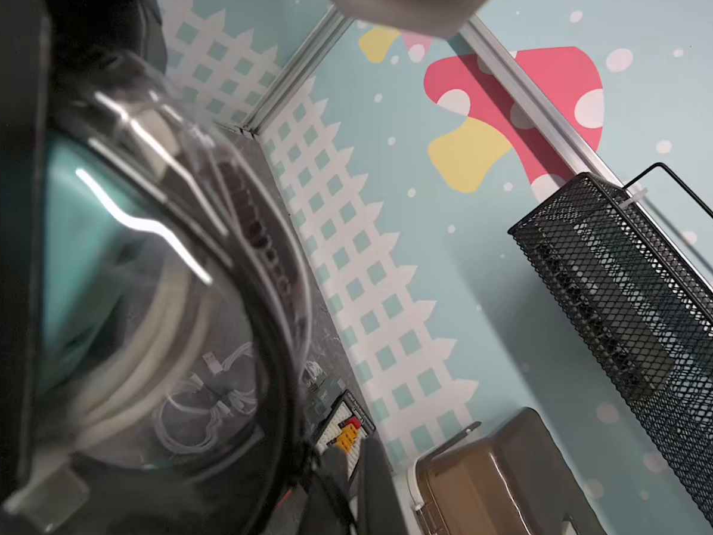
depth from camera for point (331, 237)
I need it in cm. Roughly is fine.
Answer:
74
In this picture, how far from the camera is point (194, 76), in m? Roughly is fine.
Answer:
0.72
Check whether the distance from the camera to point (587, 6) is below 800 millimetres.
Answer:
yes
